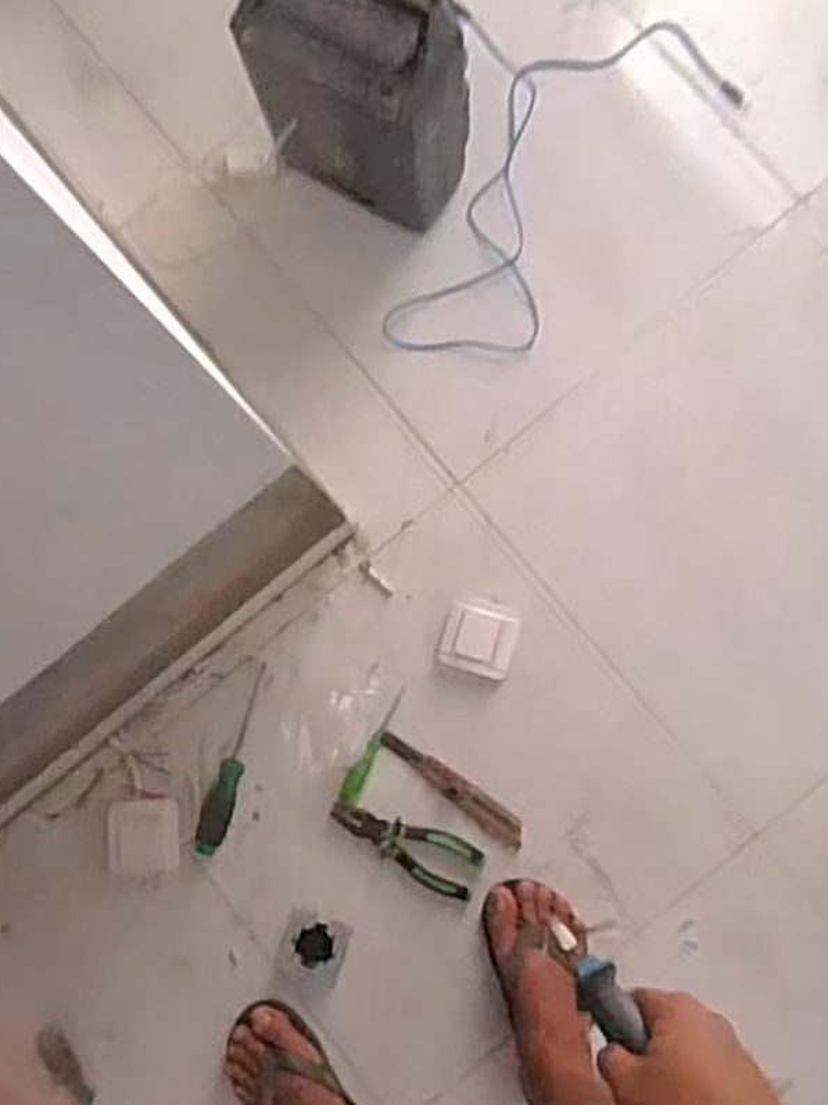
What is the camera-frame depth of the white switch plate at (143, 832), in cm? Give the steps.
Edge pixels: (142, 798), (142, 878)
True size parallel to the image plane ≈ 9.3 cm
Apparent size = 878 - 798 = 80 px
Focal length ≈ 1050 px
Depth = focal length · true size / apparent size = 1050 · 9.3 / 80 = 122.1 cm
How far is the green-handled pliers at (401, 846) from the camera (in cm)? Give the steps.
Edge pixels: (330, 810), (478, 879)
True size parallel to the image plane ≈ 18.3 cm
Apparent size = √((478 - 330)² + (879 - 810)²) = 163 px
Depth = focal length · true size / apparent size = 1050 · 18.3 / 163 = 117.9 cm
